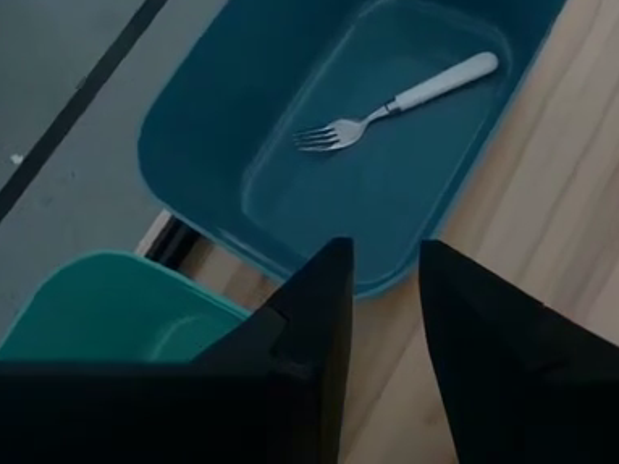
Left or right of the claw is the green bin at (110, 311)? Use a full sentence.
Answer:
The green bin at (110, 311) is positioned to the gripper's left.
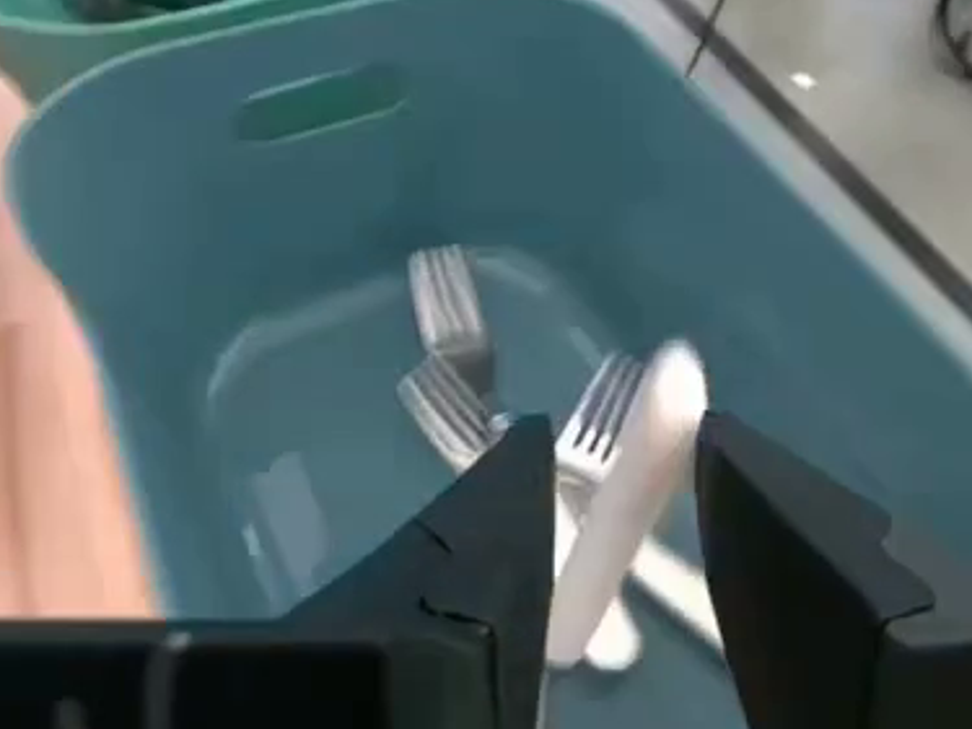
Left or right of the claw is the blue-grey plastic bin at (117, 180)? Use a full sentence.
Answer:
The blue-grey plastic bin at (117, 180) is positioned to the gripper's left.
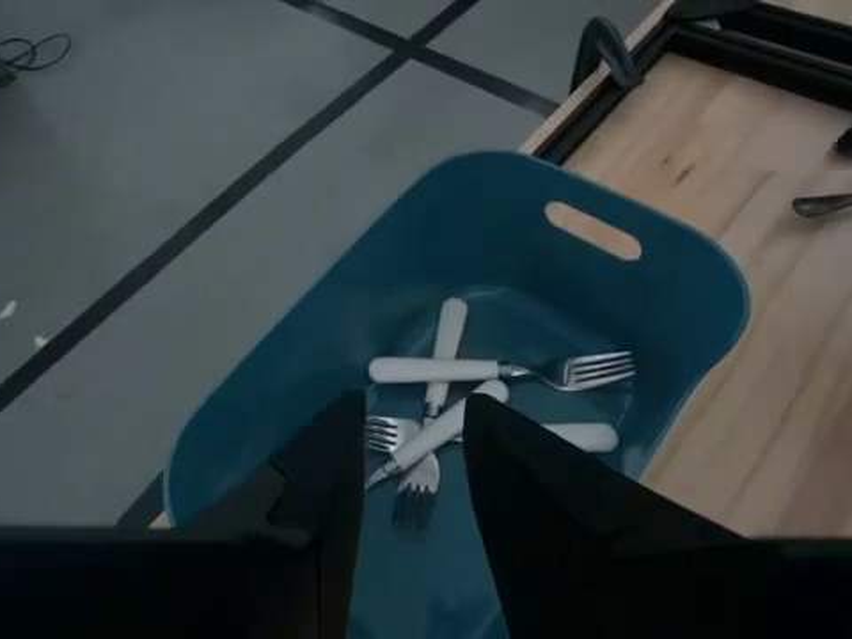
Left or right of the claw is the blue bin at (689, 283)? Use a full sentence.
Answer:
The blue bin at (689, 283) is positioned to the gripper's right.
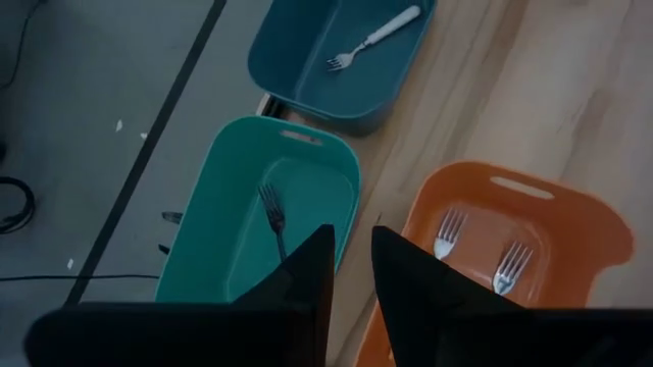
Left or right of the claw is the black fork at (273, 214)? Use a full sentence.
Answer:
The black fork at (273, 214) is positioned to the gripper's left.
